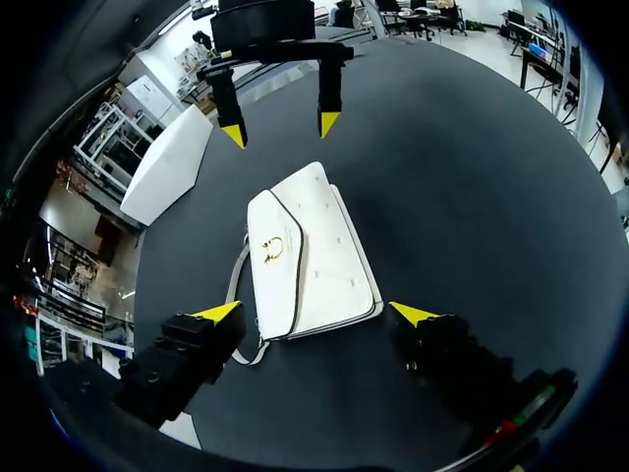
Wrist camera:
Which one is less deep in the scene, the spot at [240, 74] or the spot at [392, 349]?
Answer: the spot at [392, 349]
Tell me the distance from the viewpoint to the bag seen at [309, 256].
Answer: approximately 22.1 centimeters
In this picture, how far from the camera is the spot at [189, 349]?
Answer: approximately 5.9 centimeters
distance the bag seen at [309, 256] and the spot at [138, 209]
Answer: approximately 68.3 centimeters
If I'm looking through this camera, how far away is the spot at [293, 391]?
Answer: approximately 20.9 centimeters
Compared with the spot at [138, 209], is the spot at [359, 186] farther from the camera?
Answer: no
